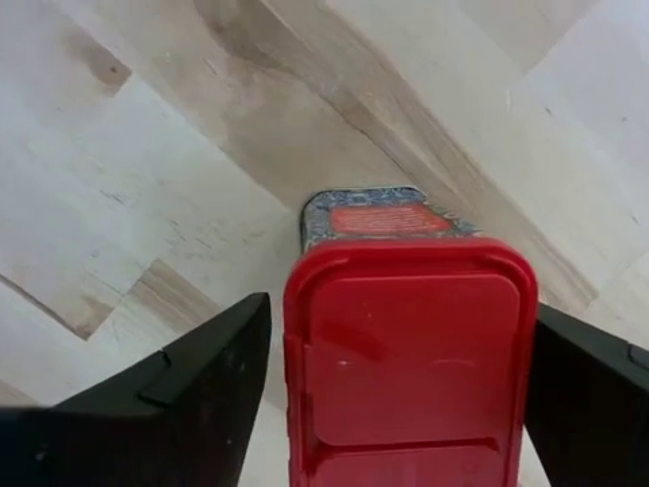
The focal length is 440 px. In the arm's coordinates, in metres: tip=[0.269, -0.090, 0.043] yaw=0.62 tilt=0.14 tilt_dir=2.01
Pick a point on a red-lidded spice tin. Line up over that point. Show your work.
Red-lidded spice tin: pixel (409, 344)
Going straight down, the gripper lands at: (391, 314)
Offset right in the picture ≈ 0.000 m
Offset up in the picture ≈ 0.006 m (measured in the arm's xy plane; from this camera angle, the point appears below the landing spot)
Picture right, in the arm's axes = (cos(yaw), sin(yaw)) = (cos(0.62), sin(0.62)) = (0.814, 0.581)
Picture up, in the arm's axes = (-sin(yaw), cos(yaw)) = (-0.581, 0.814)
Move = offset right × picture right + offset up × picture up = 0.000 × (0.814, 0.581) + 0.006 × (-0.581, 0.814) = (-0.003, 0.005) m
New position = tip + move = (0.269, -0.090) + (-0.003, 0.005) = (0.266, -0.085) m
Length of the move = √((-0.003)² + 0.005²) = 0.006 m
Lined up before moving (within 0.02 m)? 0.006 < 0.02, so yes
